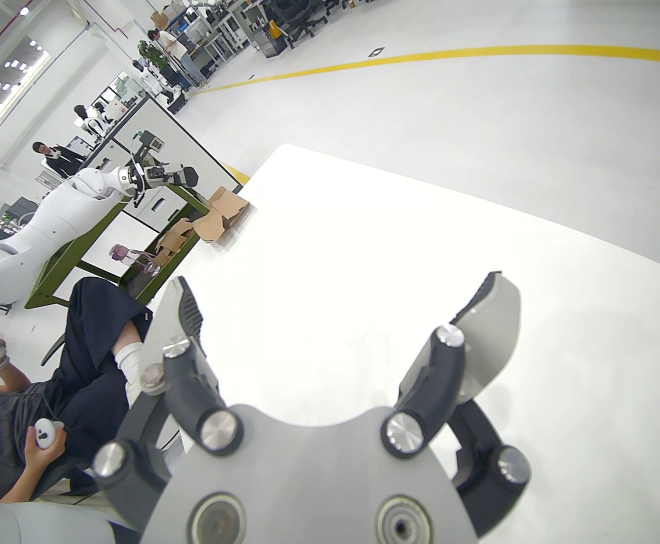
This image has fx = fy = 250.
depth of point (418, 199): 38.8 cm
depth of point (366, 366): 31.1 cm
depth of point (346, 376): 31.9 cm
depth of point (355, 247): 41.0 cm
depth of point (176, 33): 396.8 cm
